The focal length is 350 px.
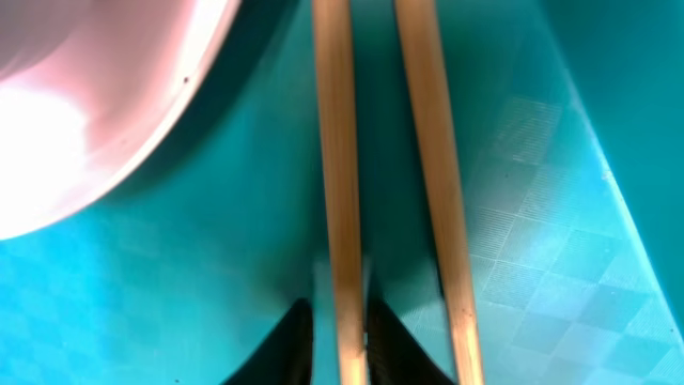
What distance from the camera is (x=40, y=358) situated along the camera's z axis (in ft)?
0.41

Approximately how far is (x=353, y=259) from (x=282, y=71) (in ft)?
0.15

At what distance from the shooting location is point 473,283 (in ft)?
0.29

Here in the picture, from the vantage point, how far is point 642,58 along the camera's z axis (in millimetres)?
61

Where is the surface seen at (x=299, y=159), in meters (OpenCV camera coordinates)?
(-0.009, -0.007, 0.080)

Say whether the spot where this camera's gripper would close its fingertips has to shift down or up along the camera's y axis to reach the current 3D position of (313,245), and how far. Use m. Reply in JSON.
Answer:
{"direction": "up", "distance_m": 0.021}

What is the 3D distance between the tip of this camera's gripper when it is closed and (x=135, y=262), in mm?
61

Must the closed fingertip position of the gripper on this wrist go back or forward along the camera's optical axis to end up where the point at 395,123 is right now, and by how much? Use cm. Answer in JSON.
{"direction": "back", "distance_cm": 2.2}

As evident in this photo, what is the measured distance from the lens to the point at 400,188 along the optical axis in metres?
0.08

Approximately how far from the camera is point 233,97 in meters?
0.08

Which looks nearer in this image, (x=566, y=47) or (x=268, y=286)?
(x=566, y=47)

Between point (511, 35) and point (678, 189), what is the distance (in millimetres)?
44

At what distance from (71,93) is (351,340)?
87 mm

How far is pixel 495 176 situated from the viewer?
76 millimetres

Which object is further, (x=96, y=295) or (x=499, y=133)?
(x=96, y=295)

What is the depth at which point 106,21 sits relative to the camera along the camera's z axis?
0.230ft

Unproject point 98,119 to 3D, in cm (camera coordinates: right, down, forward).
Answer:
(-5.4, -1.6, 7.8)

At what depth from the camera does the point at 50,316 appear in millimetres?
116

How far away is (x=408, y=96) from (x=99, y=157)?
68 millimetres

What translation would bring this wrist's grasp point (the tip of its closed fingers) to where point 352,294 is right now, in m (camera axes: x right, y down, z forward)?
(0.003, -0.010, -0.011)

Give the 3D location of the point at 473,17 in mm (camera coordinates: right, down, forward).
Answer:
(26, -33, 65)

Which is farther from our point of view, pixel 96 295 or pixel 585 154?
pixel 96 295

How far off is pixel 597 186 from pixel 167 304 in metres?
0.12

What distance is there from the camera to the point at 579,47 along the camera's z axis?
0.06 metres

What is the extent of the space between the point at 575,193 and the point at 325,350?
77mm
